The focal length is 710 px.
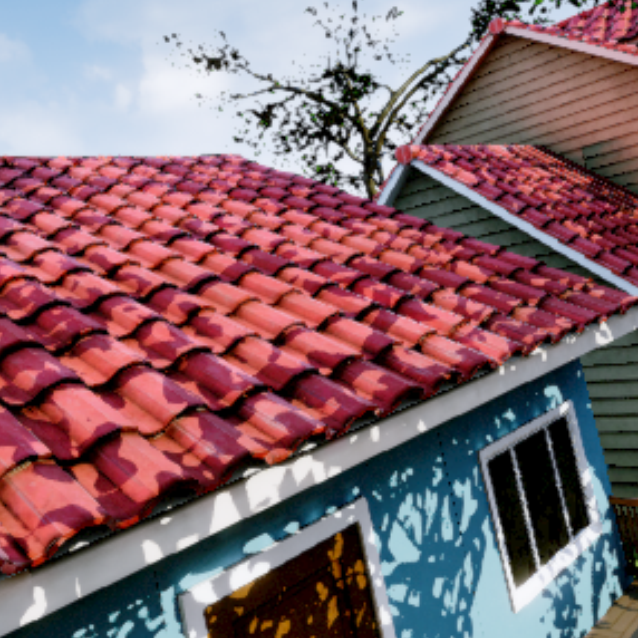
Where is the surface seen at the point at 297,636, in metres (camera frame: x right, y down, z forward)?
(-0.18, 2.04, 4.90)

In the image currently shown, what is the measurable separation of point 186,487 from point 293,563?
172 centimetres

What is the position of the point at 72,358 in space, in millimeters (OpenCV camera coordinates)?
(-1585, 245, 4407)

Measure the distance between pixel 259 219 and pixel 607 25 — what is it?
11642mm

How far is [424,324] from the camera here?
6.32m

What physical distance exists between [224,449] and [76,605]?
110 cm

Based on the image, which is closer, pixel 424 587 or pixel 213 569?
pixel 213 569

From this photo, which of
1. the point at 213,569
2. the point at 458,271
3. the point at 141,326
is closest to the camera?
the point at 213,569

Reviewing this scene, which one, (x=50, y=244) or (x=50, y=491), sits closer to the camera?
(x=50, y=491)

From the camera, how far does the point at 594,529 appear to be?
27.0ft

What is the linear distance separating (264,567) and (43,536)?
1.97 metres

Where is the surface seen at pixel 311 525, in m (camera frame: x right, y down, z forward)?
(-0.09, 1.37, 5.02)

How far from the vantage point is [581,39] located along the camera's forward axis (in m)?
15.3

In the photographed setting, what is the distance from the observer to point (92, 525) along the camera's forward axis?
3033 millimetres

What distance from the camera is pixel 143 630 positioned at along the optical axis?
13.0 ft

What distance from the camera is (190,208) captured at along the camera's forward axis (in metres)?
8.03

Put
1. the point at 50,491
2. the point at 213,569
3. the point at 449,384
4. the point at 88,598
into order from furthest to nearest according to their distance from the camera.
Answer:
the point at 449,384, the point at 213,569, the point at 88,598, the point at 50,491

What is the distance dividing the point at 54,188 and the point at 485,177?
761 centimetres

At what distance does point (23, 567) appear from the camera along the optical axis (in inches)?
112

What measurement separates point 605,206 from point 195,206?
8.58 meters

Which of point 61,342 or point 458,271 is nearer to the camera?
point 61,342

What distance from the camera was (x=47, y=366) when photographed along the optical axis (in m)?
4.02

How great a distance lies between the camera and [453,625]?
20.1 ft
